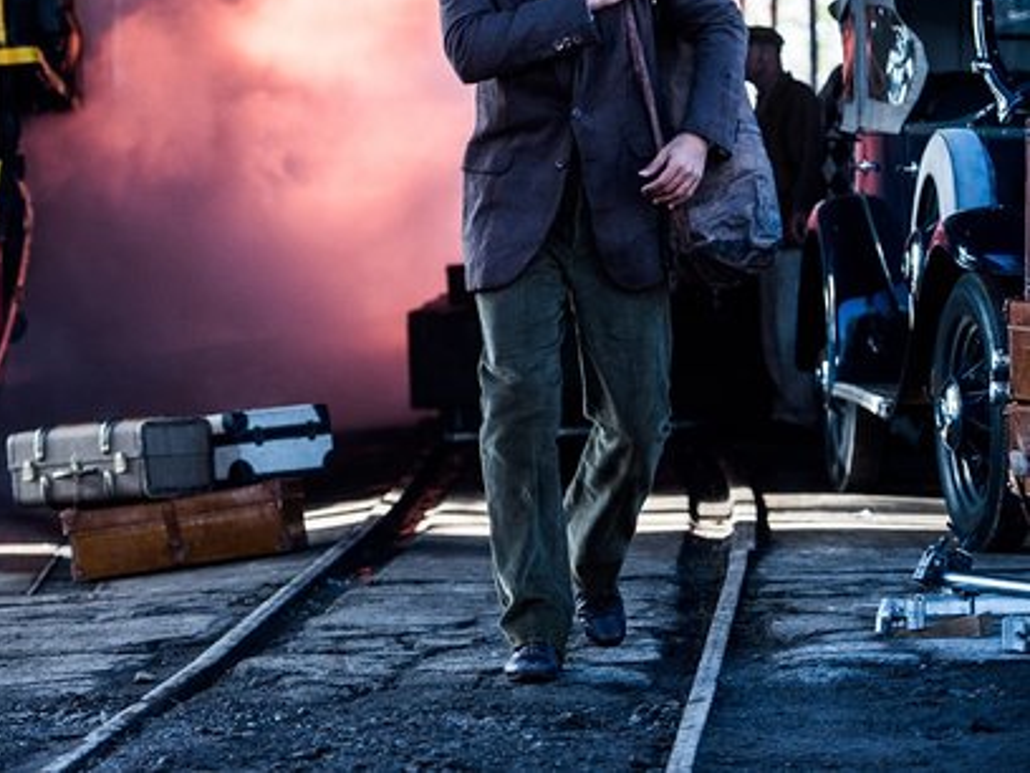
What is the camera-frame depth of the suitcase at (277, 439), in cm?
1382.7
